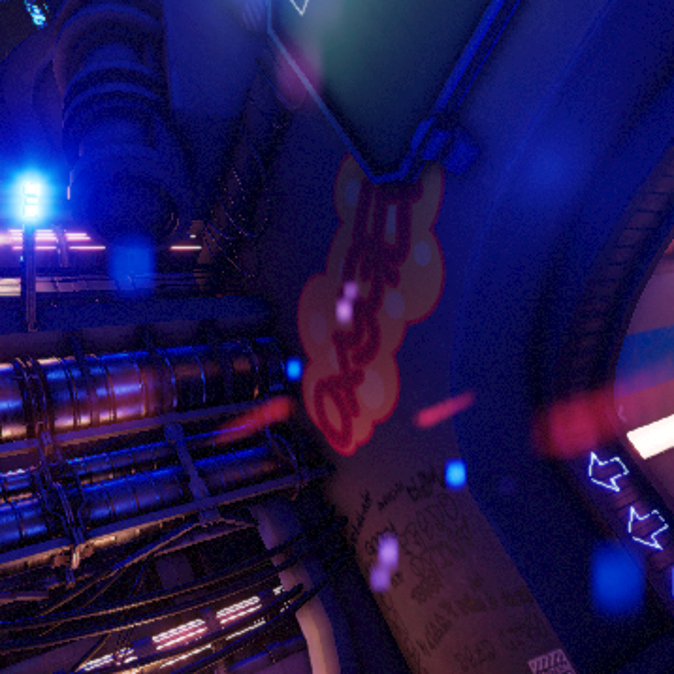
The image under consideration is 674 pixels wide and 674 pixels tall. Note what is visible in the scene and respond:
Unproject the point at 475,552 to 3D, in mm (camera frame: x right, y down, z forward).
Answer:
(2625, 4104, 10859)

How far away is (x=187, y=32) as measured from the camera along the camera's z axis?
55.8 feet

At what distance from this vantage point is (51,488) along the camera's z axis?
11.8 metres

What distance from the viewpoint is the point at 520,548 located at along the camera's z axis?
1038 centimetres

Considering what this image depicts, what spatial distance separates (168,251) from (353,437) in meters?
12.5

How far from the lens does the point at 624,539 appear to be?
1123 centimetres

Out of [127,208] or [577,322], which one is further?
[127,208]

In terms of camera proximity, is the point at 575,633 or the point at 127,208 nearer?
the point at 575,633

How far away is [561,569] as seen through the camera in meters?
10.4

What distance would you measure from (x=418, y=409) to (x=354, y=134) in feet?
17.4

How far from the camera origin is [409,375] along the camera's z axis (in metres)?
12.0

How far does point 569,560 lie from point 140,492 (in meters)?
8.62

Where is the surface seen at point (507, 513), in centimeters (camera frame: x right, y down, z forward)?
(320, 333, 1083)

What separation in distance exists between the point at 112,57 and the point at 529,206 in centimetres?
1122

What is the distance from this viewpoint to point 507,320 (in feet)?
38.3

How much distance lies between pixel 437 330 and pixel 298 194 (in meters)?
5.31

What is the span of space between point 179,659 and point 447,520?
24.7 feet

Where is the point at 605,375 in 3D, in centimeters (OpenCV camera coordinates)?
(615, 93, 1352)

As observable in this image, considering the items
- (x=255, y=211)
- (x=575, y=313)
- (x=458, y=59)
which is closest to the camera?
(x=458, y=59)

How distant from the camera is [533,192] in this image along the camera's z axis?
1046cm

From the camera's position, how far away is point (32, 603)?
46.5ft

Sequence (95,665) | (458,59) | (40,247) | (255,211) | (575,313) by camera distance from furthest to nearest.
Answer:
(40,247) > (255,211) > (95,665) > (575,313) > (458,59)

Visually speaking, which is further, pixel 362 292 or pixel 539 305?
pixel 362 292
